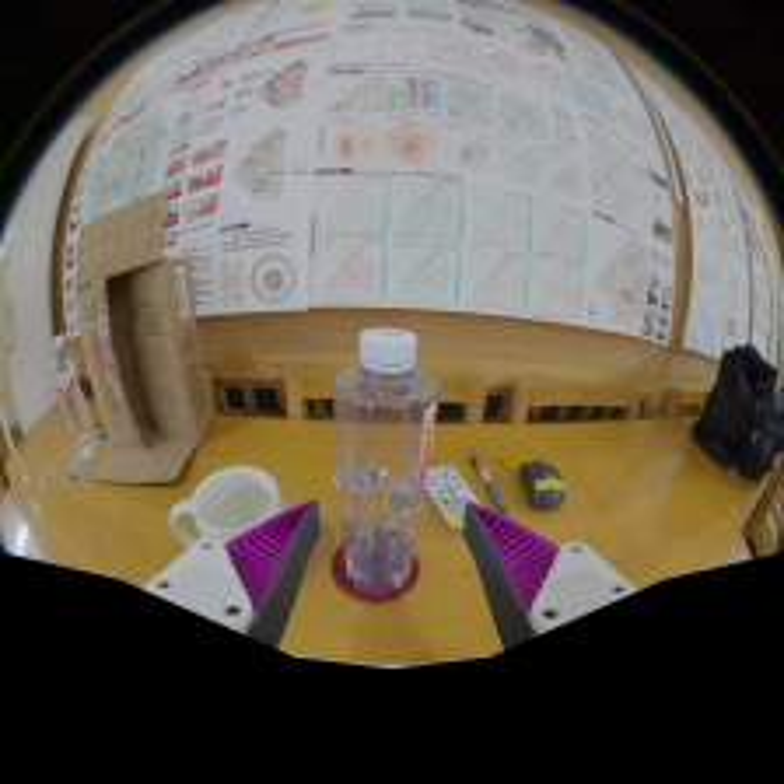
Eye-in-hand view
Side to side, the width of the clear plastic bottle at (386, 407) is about 6 cm.
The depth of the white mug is 25 cm.
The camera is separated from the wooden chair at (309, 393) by 53 cm.
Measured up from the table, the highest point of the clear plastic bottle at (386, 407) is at 24 cm.
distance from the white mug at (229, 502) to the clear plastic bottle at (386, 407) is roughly 20 cm
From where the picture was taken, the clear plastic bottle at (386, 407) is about 16 cm away.
